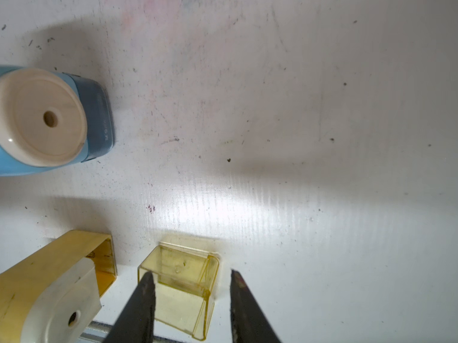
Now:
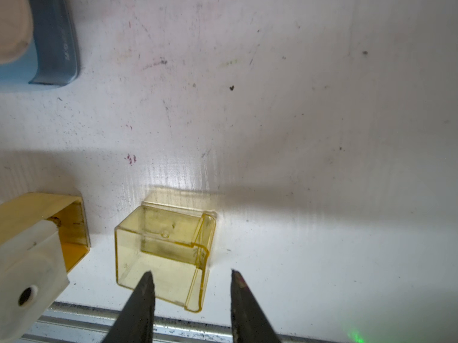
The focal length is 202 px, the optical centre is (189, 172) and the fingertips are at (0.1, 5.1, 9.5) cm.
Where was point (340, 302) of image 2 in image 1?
[331, 340]
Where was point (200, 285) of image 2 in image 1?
[204, 315]
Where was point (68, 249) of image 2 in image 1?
[100, 277]
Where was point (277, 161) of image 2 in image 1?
[268, 217]
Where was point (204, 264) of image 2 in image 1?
[208, 296]
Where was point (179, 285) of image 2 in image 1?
[189, 315]
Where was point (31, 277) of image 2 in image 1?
[76, 304]
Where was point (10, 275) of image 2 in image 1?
[64, 302]
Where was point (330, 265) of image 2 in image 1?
[319, 306]
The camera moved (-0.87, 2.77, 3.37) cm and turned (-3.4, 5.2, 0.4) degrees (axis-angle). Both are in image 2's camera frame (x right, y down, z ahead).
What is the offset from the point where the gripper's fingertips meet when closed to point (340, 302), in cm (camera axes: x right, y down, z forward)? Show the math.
Match in image 1: (331, 340)
Lens distortion: small
Without the rotation = (331, 340) rotated by (3.4, -5.2, -0.4) degrees = (301, 311)
Disparity in x = 301 − 340 = -39 px
Pixels from centre = 301 − 189 = 112 px
Depth = (focal length × move right − pixels from centre × move ahead) / disparity = (202 × (-0.87) − 112 × 3.37) / (-39) = (-175.74 − 377.44) / (-39) = -553.18 / (-39) = 14.2 cm
Right of the camera ≈ 10.6 cm
Down from the camera ≈ 8.6 cm
Offset = (right, down, depth) − fingertips = (10.6, 8.6, 14.2) − (0.1, 5.1, 9.5) = (10.5, 3.5, 4.7) cm
If I closed now, would that point be between the fingertips? no
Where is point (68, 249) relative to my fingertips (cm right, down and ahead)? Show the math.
Match in image 1: (100, 277)
Lens distortion: small, but non-square pixels can throw off triangulation
Depth ≈ 15.9 cm
Right of the camera ≈ -9.6 cm
Down from the camera ≈ 5.7 cm
Offset = (right, down, depth) − fingertips = (-9.6, 5.7, 15.9) − (0.1, 5.1, 9.5) = (-9.7, 0.6, 6.4) cm
If I closed now, would that point be between the fingertips? no
